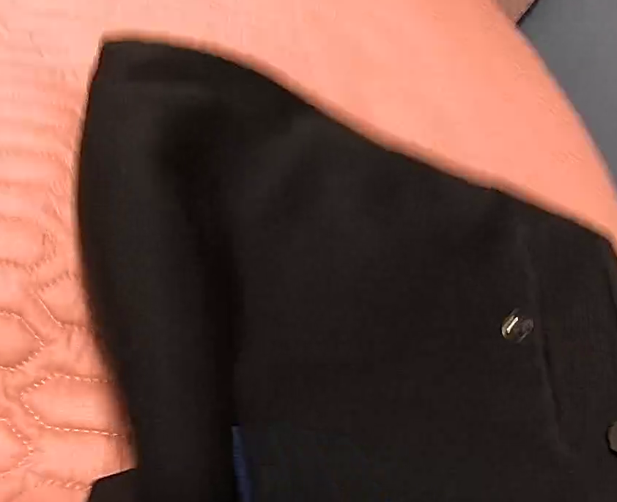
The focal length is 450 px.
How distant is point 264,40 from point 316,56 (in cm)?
4.7

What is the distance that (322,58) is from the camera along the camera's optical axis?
385 millimetres

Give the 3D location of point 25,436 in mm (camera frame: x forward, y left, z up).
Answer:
(129, 96, -62)

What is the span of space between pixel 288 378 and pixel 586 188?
60.6cm

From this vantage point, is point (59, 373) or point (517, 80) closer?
point (59, 373)

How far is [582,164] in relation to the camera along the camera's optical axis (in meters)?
0.64

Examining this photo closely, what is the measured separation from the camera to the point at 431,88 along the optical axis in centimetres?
46.0

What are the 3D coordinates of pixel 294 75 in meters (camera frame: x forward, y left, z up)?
(0.346, 0.006, 0.137)

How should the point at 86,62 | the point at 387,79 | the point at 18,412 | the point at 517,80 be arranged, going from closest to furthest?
the point at 18,412, the point at 86,62, the point at 387,79, the point at 517,80

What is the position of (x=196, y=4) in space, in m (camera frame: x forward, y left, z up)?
(0.356, 0.083, 0.217)

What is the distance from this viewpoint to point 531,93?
0.68 m

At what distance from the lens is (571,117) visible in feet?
2.54

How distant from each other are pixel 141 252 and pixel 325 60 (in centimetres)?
29.5

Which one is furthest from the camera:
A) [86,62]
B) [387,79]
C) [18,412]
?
[387,79]

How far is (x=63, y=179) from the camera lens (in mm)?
194

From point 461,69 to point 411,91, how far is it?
0.17 metres

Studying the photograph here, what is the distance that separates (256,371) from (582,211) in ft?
1.75

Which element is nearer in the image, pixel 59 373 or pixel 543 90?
pixel 59 373

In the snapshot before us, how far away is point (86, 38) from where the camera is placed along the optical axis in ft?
0.90

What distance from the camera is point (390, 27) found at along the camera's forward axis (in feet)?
1.68

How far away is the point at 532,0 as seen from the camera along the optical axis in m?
1.50

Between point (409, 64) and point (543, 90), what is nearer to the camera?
point (409, 64)

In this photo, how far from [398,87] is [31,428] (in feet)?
1.33
